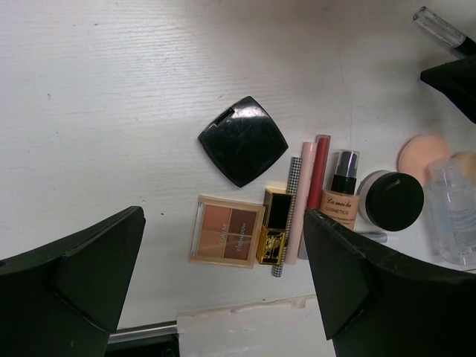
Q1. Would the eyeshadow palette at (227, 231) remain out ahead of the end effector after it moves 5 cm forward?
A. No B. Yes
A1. B

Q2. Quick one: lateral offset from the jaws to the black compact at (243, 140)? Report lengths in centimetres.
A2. 1.5 cm to the right.

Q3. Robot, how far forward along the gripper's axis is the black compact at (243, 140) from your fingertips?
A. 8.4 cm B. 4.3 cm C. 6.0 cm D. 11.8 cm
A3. D

